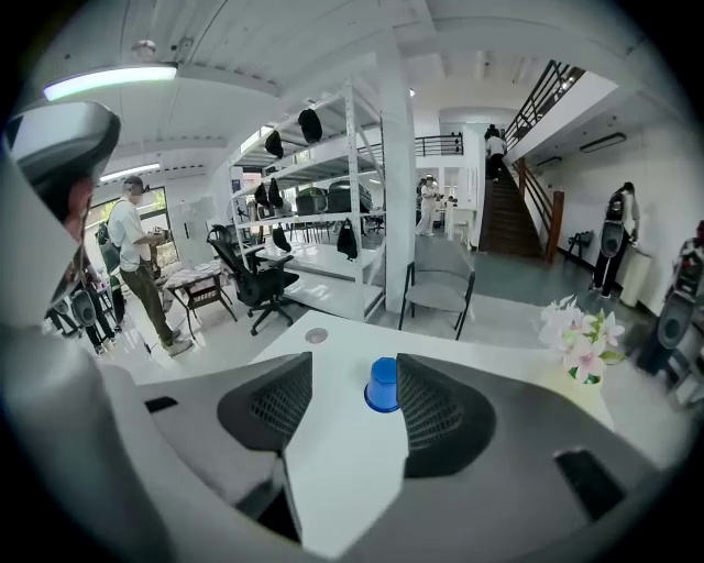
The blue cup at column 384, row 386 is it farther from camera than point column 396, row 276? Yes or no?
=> no
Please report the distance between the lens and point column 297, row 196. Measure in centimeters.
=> 142.8 cm
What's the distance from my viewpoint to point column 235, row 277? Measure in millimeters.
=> 1342 mm
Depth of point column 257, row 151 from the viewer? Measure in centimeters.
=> 146.9 cm
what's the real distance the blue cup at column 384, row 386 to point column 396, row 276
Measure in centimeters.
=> 141.8 cm
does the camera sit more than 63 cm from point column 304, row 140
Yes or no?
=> yes
